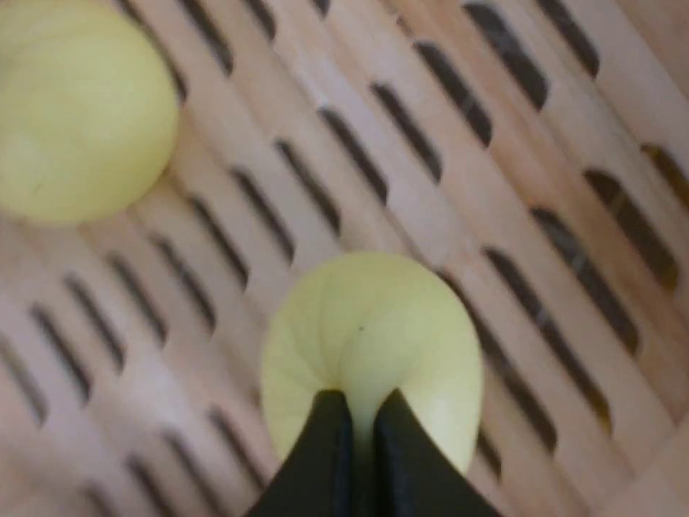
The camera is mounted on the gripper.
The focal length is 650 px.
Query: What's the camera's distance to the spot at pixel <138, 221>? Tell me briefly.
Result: 166 mm from the camera.
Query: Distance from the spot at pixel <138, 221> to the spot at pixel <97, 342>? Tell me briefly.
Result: 34 mm or so.
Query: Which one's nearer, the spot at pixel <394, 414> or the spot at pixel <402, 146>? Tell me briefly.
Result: The nearer one is the spot at pixel <394, 414>.
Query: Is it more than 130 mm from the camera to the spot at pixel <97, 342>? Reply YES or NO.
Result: YES
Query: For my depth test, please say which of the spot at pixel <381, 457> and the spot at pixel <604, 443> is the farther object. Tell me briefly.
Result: My answer is the spot at pixel <604, 443>.
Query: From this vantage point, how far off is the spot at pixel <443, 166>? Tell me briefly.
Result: About 154 mm.
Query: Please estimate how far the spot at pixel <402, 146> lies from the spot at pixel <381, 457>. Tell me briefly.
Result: Roughly 83 mm in a straight line.
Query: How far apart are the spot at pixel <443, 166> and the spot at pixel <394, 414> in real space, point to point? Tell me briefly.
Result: Roughly 72 mm.
